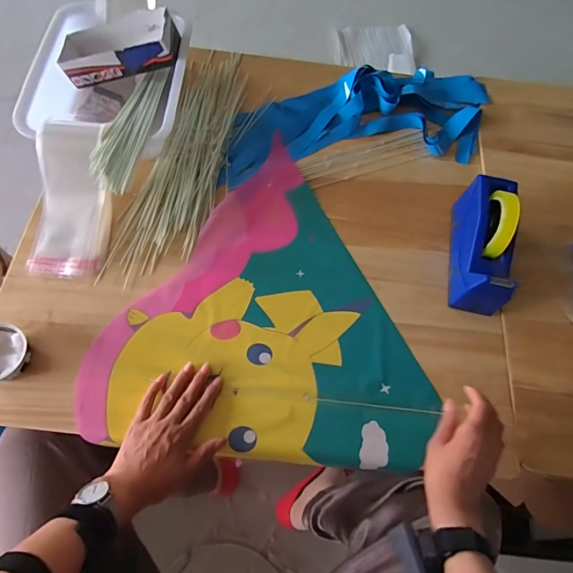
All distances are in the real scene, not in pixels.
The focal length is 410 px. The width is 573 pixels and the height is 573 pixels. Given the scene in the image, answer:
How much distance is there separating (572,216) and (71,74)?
0.96 m

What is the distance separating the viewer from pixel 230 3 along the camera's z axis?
1.84 meters

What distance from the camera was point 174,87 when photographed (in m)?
0.70

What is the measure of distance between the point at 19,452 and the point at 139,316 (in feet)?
0.82

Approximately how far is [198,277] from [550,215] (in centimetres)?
64.2

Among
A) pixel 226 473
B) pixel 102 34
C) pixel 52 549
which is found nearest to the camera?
pixel 52 549

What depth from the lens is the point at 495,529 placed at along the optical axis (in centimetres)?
52.2

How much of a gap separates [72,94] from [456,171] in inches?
29.04

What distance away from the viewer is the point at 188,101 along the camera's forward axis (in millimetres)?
788

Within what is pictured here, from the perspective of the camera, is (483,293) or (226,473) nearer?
(483,293)

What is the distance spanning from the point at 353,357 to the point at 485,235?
0.889 ft

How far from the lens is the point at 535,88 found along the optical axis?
91.5 centimetres

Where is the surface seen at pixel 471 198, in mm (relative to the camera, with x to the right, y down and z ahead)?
(298, -141, 659)

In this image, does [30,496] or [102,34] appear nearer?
[30,496]

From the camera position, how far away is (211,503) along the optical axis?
1007 mm

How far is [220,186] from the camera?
0.72 m

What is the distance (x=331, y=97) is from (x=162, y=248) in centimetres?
45.8

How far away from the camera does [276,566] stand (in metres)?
0.98

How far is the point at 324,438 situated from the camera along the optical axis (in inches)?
22.28

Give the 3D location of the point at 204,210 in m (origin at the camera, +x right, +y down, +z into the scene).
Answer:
(-0.138, -0.128, 0.690)

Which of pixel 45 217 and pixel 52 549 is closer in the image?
pixel 52 549

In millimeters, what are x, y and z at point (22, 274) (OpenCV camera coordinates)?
(-409, -18, 635)

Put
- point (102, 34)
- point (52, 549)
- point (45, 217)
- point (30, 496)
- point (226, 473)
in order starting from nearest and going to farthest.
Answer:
point (52, 549), point (30, 496), point (45, 217), point (102, 34), point (226, 473)
